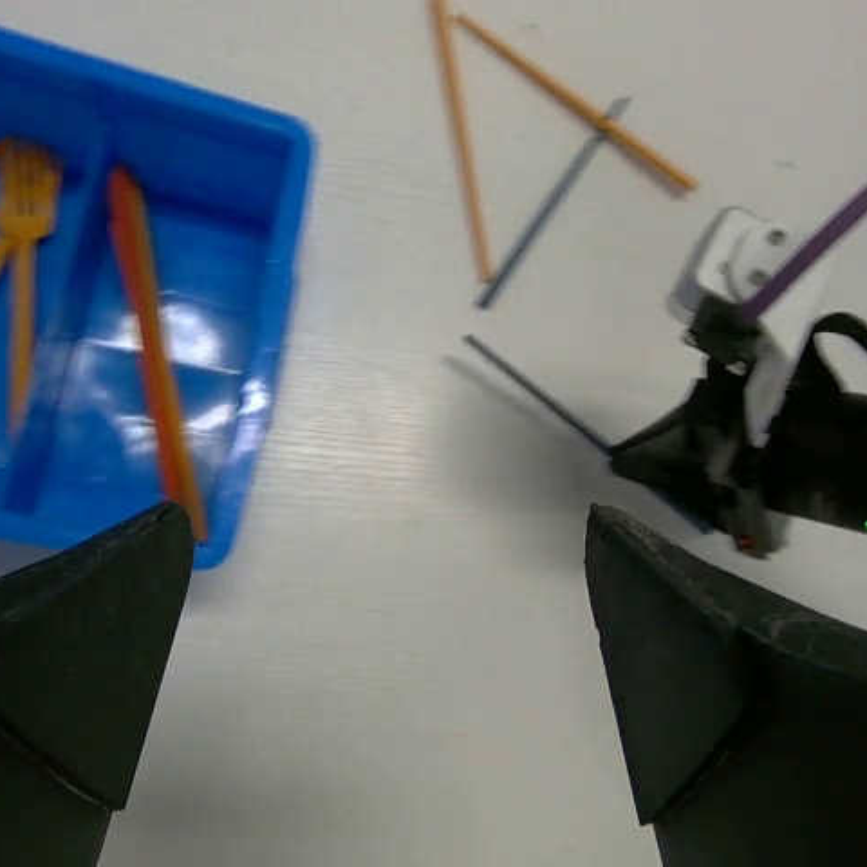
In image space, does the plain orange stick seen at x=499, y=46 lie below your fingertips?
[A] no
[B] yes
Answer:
A
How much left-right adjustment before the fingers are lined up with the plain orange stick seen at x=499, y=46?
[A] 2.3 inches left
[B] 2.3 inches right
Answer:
B
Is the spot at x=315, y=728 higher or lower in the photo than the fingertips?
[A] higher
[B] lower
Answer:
B
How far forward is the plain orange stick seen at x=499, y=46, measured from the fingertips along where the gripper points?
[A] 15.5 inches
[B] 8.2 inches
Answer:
A
